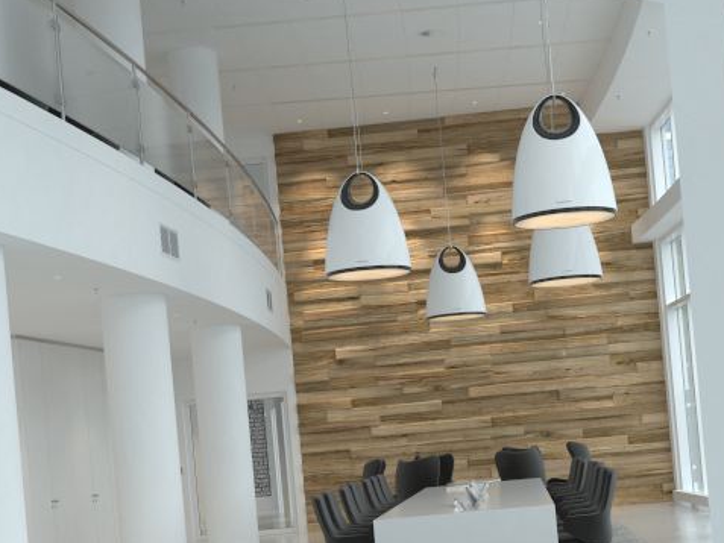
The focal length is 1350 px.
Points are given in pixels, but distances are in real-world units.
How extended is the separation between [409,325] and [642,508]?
4974 mm

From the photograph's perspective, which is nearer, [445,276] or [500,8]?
[500,8]

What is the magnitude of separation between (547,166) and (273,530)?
514 inches

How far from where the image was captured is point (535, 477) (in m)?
17.8

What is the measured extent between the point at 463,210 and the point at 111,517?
7.67m

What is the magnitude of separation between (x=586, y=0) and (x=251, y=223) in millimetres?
5336

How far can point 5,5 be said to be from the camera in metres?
10.6

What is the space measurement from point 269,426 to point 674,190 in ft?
26.9

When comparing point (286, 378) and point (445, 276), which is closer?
point (445, 276)

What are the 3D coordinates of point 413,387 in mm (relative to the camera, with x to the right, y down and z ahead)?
(857, 1929, 22338)

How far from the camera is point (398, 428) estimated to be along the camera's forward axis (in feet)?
73.1

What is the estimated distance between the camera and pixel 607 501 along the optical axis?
1099cm

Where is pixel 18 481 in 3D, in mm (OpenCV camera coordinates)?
(-2545, 1572, 10155)

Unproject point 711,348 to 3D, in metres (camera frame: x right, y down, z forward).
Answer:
(0.71, 0.15, 2.71)

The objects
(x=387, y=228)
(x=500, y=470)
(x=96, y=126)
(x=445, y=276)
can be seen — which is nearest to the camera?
(x=96, y=126)

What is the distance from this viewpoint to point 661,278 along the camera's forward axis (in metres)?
21.7

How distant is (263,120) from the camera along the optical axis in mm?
22209

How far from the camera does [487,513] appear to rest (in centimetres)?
1085

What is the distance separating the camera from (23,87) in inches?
422

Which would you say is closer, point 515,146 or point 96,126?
point 96,126

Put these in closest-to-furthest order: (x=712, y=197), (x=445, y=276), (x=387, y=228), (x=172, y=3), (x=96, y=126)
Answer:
(x=712, y=197)
(x=96, y=126)
(x=387, y=228)
(x=172, y=3)
(x=445, y=276)

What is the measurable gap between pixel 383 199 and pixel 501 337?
8988mm

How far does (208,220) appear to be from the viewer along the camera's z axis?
609 inches
